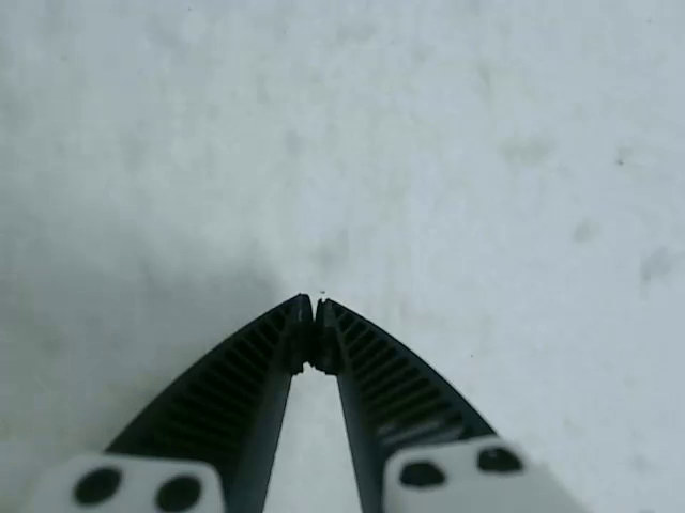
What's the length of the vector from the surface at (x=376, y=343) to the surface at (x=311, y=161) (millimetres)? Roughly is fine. 81
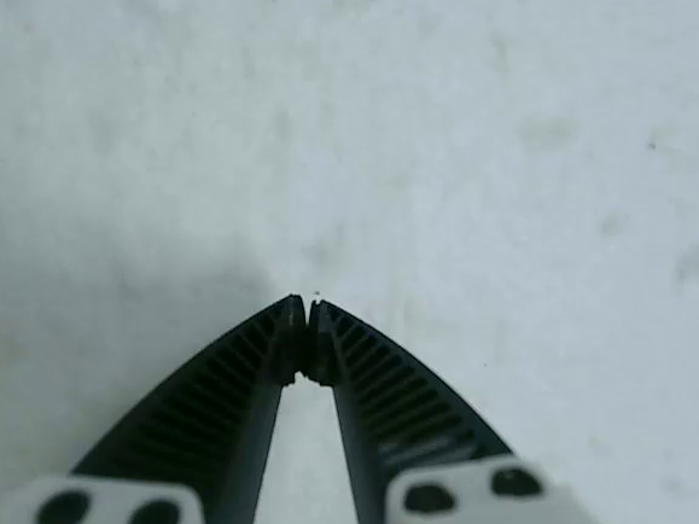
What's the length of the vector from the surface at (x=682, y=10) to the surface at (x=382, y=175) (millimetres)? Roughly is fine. 140
